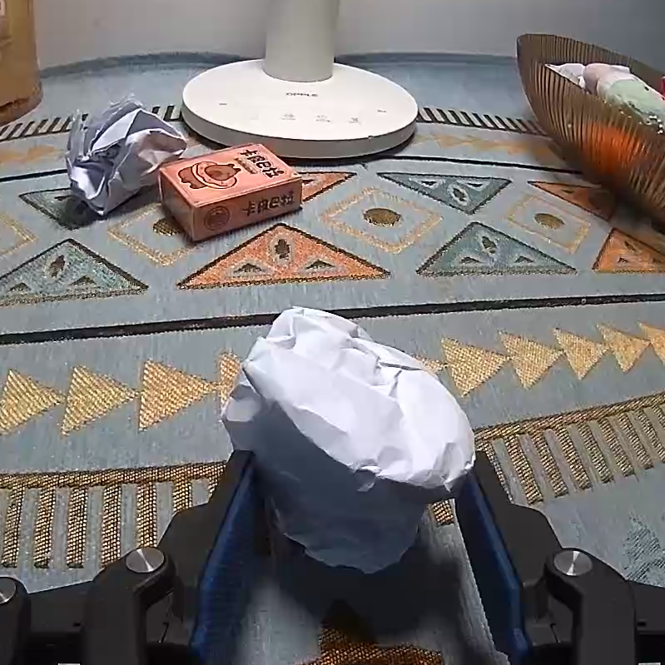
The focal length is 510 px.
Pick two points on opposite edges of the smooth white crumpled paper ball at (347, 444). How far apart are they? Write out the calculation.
Physical size ≈ 4.7 cm
Opposite edges: (244, 358), (424, 510)
Size in pixels = √((424 - 244)² + (510 - 358)²) = 236 px
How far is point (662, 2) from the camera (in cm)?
38.6
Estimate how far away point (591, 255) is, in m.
0.255
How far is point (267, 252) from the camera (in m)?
0.216
